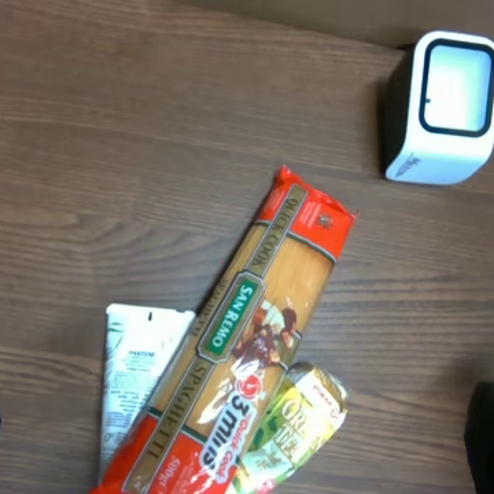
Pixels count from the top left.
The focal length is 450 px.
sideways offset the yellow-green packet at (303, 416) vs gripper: 0.060 metres right
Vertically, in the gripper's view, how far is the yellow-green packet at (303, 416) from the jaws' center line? 0.194 metres down
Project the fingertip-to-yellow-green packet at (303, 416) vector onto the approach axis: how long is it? 0.179 metres
